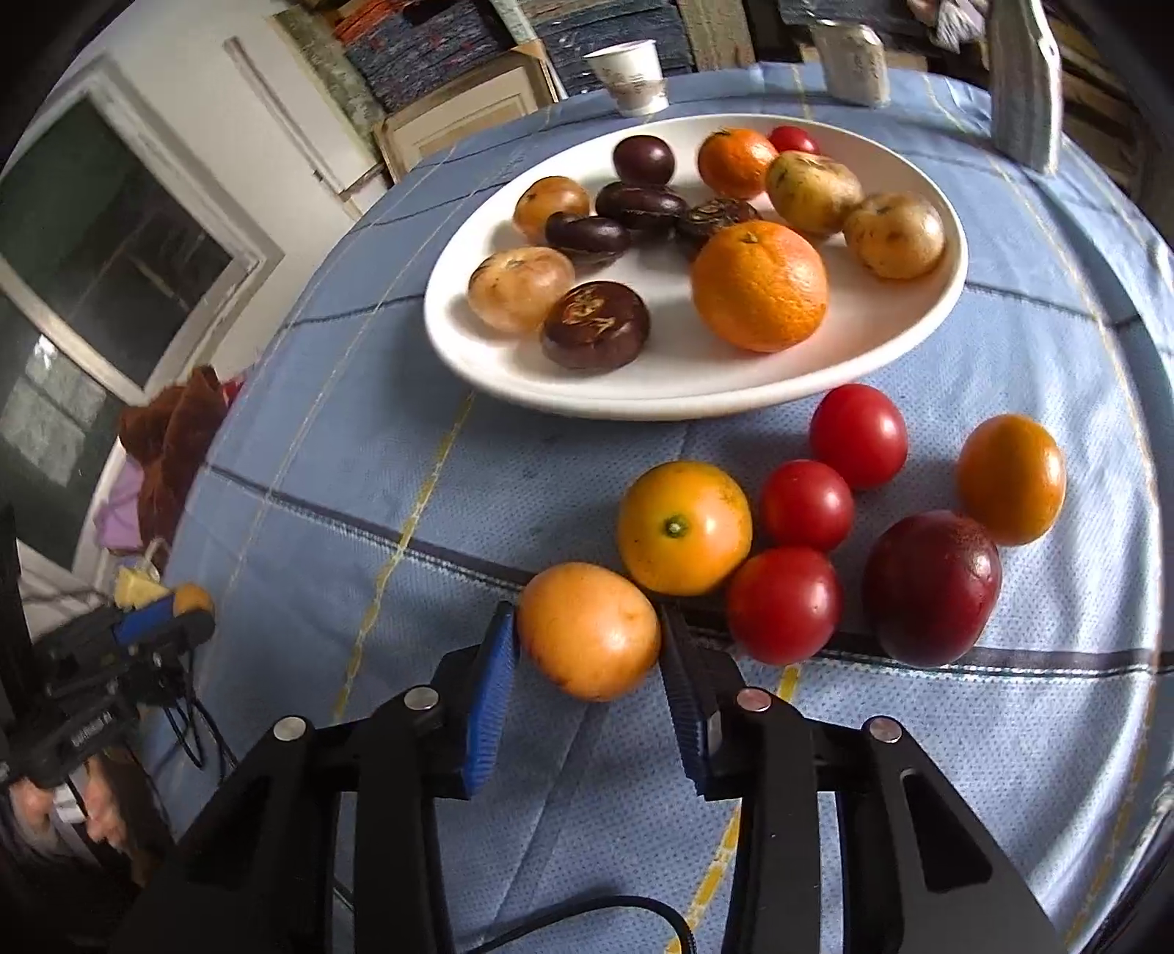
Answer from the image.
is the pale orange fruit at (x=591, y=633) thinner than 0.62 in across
no
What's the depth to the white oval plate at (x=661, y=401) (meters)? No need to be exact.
0.12 m
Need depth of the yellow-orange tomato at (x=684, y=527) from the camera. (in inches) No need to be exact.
4 in
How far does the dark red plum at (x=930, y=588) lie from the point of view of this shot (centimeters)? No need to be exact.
8 cm
